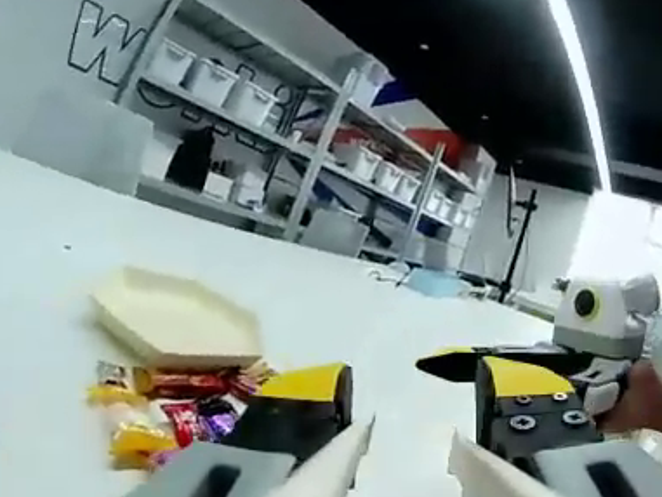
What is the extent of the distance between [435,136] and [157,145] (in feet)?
11.076

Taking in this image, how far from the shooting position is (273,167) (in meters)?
3.046

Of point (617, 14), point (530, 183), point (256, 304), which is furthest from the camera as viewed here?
point (530, 183)

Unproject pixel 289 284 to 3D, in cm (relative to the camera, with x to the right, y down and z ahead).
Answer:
(-9.5, 8.0, 82.2)

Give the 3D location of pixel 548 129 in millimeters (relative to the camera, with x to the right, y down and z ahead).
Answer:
(2500, -1363, 3565)

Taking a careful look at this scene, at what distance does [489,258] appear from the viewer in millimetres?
5071

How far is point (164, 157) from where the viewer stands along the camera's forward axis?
2.201 m

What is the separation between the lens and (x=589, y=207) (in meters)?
4.396

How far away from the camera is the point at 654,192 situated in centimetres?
354.9

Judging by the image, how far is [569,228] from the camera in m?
4.482

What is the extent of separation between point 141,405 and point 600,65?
3.248 metres

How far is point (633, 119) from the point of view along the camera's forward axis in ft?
8.131

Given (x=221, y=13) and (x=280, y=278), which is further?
(x=221, y=13)

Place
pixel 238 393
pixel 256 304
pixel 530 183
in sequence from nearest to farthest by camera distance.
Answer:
pixel 238 393, pixel 256 304, pixel 530 183

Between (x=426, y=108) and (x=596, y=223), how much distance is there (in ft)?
10.022

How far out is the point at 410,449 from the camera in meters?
0.311

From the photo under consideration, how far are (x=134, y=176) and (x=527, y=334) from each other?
1.369 m

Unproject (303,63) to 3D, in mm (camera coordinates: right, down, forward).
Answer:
(-238, -1260, 2319)

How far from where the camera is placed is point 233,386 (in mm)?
314

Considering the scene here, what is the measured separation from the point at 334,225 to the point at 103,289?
2450 mm

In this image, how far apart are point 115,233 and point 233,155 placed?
236.6 cm

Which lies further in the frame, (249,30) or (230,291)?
(249,30)

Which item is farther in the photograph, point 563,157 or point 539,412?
point 563,157
